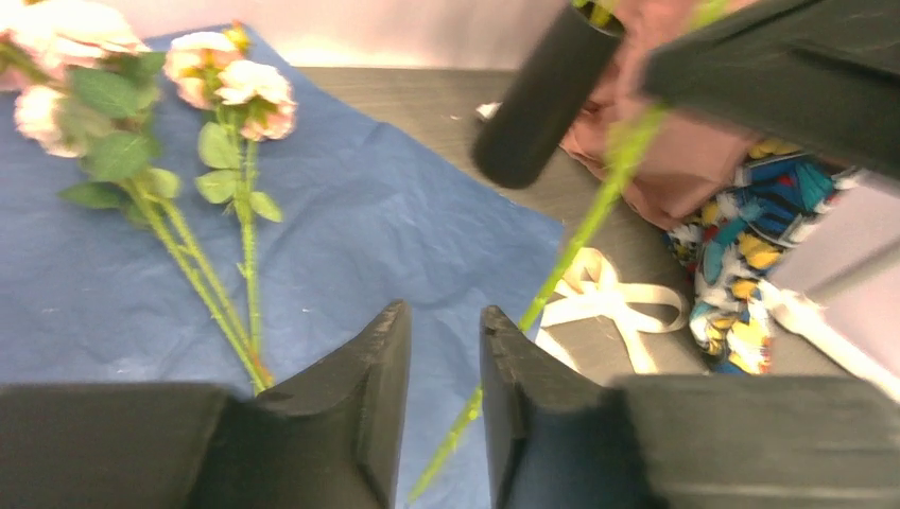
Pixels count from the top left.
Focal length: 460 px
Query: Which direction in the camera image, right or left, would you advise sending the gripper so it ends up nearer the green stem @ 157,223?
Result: left
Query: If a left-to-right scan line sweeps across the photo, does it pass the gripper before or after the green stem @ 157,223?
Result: after
